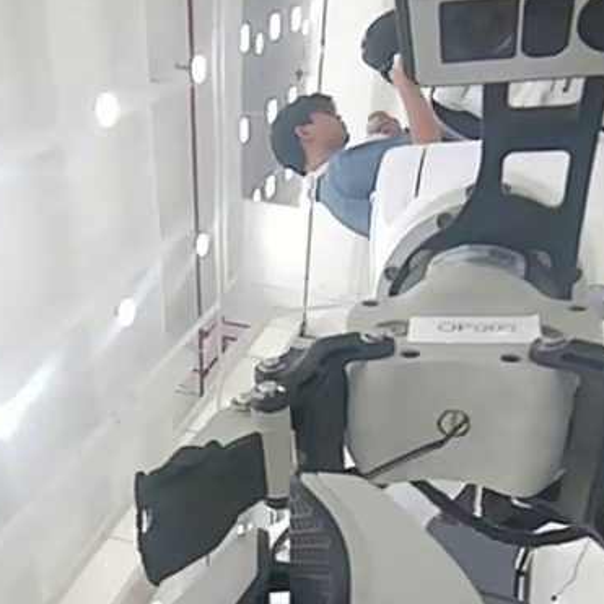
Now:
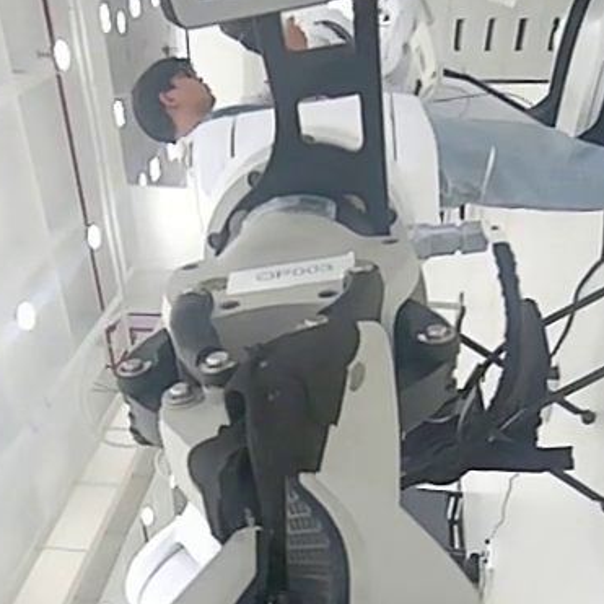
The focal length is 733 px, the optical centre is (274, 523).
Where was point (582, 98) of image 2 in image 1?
out of view
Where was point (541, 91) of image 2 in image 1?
out of view
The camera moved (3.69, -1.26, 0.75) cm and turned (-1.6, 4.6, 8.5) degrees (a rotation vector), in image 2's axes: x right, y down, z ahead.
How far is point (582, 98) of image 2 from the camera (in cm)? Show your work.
In image 1: out of view, so can't triangulate
Depth by eye ≈ 242.1 cm
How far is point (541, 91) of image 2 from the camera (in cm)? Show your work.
In image 1: out of view, so can't triangulate
Depth by eye ≈ 293.9 cm
